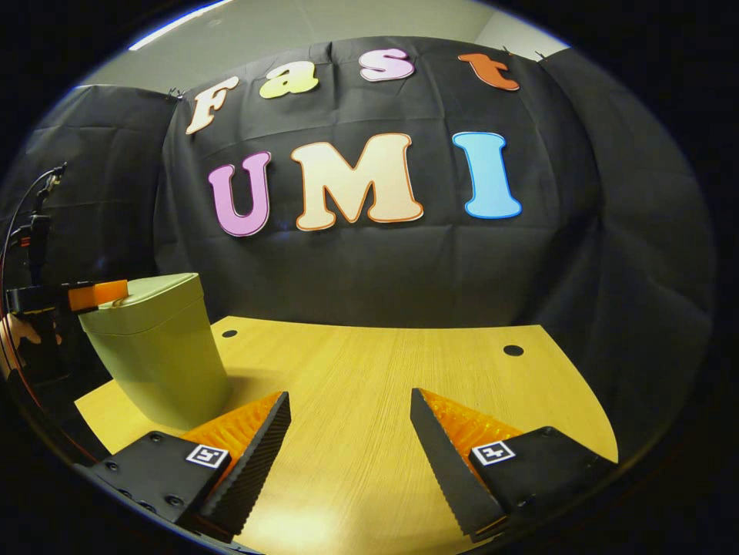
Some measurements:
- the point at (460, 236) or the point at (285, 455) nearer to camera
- The point at (285, 455) is nearer the lens.
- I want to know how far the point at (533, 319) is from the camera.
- 651 millimetres, roughly.
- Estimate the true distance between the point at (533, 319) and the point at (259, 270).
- Close to 922 millimetres.
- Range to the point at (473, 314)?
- Maybe 681 millimetres.
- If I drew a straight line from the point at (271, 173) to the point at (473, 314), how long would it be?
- About 794 millimetres, straight-line.
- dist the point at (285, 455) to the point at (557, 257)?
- About 865 millimetres apart.
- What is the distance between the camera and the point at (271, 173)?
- Close to 667 millimetres.
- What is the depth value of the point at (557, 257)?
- 586 millimetres.
